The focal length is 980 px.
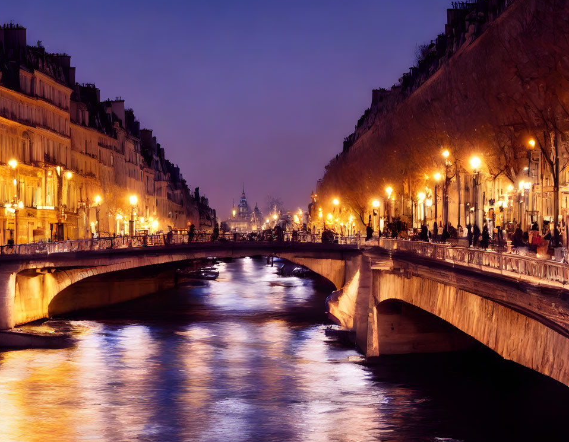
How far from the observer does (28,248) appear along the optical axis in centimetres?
5603

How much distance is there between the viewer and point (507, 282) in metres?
22.1

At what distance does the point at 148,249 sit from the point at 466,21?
96.3 ft

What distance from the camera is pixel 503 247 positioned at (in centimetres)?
3052

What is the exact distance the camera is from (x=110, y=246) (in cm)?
6154

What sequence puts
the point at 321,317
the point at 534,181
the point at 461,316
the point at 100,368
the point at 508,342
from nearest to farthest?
the point at 508,342, the point at 461,316, the point at 100,368, the point at 534,181, the point at 321,317

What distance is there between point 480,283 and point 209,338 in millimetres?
33965

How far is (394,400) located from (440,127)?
26.7m

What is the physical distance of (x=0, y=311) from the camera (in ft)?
177

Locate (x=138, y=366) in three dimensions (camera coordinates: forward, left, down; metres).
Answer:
(46.37, 6.88, 6.87)

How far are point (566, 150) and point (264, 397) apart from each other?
53.9ft

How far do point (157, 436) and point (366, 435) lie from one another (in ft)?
22.3

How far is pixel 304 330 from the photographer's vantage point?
199 feet

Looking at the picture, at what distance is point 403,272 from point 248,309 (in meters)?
36.9

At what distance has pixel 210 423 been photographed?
34.0 m

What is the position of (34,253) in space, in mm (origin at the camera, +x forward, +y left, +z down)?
(55744, 14163, 1849)

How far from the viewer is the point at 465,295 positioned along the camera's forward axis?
29.4 m

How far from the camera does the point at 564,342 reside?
19.2 m

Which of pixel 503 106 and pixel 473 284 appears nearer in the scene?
pixel 473 284

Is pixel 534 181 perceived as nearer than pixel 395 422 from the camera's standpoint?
No

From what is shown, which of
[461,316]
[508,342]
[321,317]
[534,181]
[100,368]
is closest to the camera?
[508,342]

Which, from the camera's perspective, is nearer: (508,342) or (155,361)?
(508,342)

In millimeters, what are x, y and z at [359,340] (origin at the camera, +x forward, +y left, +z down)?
(51857, -3961, 6371)
